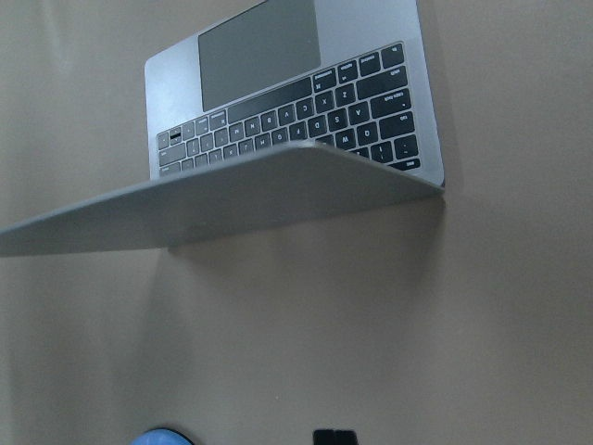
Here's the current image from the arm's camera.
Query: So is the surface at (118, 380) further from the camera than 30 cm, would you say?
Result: yes
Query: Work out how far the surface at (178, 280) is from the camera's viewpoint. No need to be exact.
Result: 45 cm
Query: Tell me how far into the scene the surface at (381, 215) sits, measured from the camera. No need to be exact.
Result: 34 cm
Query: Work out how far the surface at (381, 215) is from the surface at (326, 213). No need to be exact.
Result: 4 cm
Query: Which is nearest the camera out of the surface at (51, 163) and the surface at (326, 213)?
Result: the surface at (326, 213)
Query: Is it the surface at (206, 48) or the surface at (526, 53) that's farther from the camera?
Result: the surface at (206, 48)
